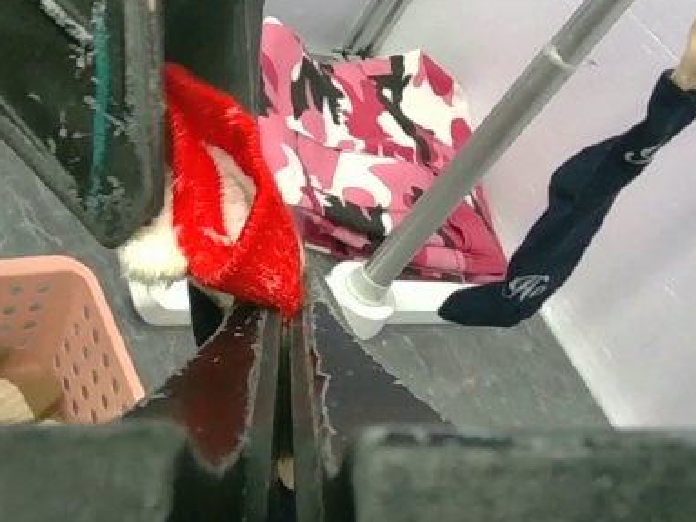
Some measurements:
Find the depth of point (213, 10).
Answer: 7.2 in, roughly.
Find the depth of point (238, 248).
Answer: 4.5 in, roughly.
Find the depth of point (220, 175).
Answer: 5.3 in, roughly.
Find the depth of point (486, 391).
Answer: 25.4 in, roughly.
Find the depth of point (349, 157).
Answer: 27.8 in, roughly.
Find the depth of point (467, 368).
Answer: 25.7 in, roughly.
